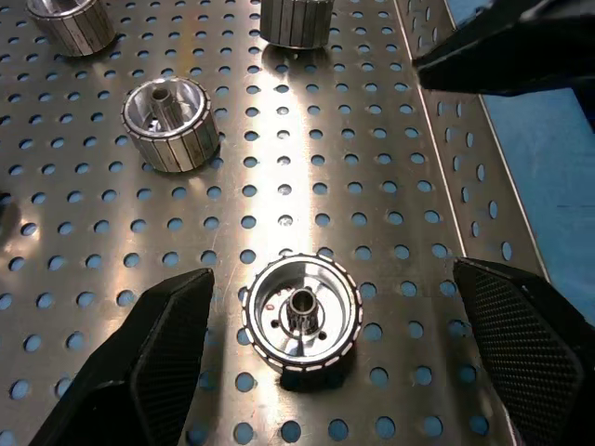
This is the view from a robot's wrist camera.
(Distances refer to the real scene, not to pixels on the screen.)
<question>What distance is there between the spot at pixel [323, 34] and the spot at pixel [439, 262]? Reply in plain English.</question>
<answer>The 3D distance between the spot at pixel [323, 34] and the spot at pixel [439, 262] comes to 0.120 meters.</answer>
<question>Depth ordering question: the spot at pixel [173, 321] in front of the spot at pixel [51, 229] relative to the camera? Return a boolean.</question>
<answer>true</answer>
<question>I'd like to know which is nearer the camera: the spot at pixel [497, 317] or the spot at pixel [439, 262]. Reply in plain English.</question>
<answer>In the comparison between the spot at pixel [497, 317] and the spot at pixel [439, 262], the closer to the camera is the spot at pixel [497, 317].</answer>
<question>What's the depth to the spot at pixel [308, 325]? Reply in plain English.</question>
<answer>Relative to the camera, the spot at pixel [308, 325] sits at a depth of 0.103 meters.</answer>
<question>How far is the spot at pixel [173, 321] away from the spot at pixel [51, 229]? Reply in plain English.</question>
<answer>In the real scene, the spot at pixel [173, 321] and the spot at pixel [51, 229] are separated by 0.091 meters, point to point.</answer>
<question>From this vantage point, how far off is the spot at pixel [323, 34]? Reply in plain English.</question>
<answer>In this image, the depth of the spot at pixel [323, 34] is roughly 0.173 meters.</answer>
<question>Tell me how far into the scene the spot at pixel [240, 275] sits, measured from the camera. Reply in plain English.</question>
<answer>The distance between the lens and the spot at pixel [240, 275] is 0.126 meters.</answer>
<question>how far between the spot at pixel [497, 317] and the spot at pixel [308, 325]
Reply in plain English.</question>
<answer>The spot at pixel [308, 325] lies at a distance from the spot at pixel [497, 317] of about 0.048 meters.</answer>
